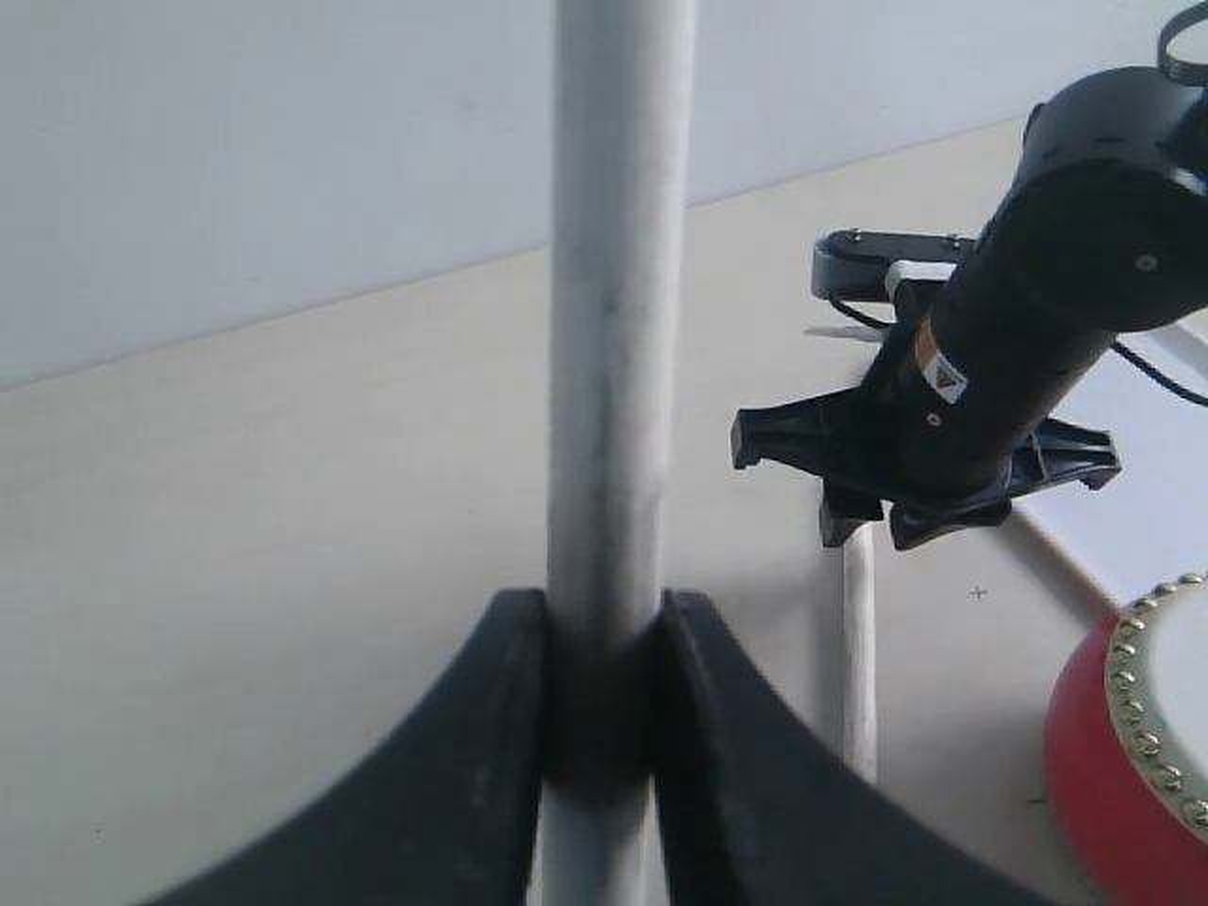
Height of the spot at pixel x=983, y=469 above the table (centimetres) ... 14
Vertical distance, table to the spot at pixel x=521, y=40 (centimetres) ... 16
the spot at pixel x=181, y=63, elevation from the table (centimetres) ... 19
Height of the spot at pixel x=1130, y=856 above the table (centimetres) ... 6
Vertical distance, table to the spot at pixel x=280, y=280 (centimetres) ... 3
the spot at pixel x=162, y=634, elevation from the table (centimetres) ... 0
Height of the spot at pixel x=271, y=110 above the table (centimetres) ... 15
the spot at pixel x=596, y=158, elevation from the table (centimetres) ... 38
